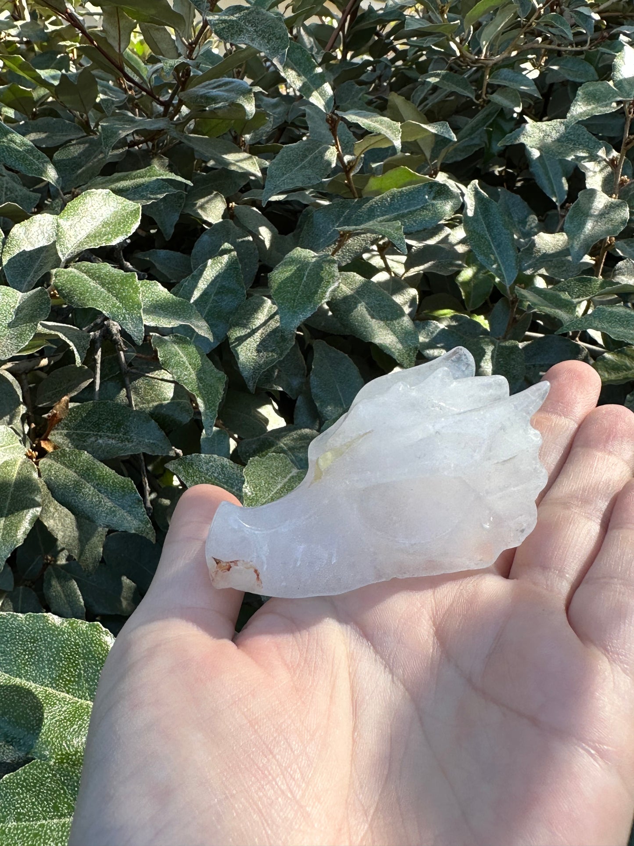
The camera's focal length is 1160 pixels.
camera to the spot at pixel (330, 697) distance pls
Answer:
15.4 inches
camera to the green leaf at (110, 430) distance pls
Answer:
17.3 inches
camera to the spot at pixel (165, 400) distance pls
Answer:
18.0 inches
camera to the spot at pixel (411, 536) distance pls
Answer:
16.3 inches
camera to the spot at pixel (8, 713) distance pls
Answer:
14.8 inches
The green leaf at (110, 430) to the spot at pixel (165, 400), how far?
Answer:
1.1 inches
